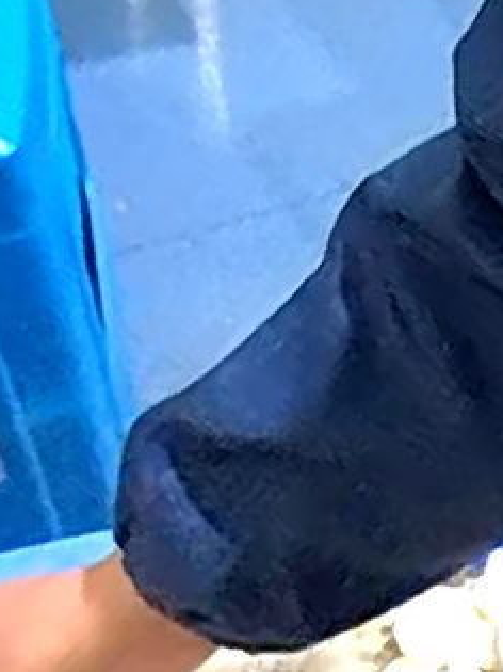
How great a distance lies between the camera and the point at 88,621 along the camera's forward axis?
436 millimetres

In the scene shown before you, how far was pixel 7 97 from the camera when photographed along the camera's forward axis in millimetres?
1008

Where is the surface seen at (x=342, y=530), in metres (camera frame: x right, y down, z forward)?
(0.028, 0.058, 0.382)

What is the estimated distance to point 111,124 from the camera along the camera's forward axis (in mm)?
1657

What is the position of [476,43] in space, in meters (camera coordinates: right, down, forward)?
(0.059, -0.077, 0.325)

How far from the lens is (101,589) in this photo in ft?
1.455

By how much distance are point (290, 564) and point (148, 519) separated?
51mm

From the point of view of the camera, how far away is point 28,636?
0.444 metres

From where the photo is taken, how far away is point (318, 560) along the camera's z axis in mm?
388

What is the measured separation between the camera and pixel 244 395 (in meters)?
0.398

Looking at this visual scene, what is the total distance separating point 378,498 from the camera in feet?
1.237

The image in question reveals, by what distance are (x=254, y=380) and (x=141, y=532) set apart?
61 millimetres

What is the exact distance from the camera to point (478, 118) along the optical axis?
0.328m

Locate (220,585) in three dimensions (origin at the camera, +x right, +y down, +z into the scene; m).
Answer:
(-0.009, 0.077, 0.399)

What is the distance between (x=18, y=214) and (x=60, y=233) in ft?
0.199
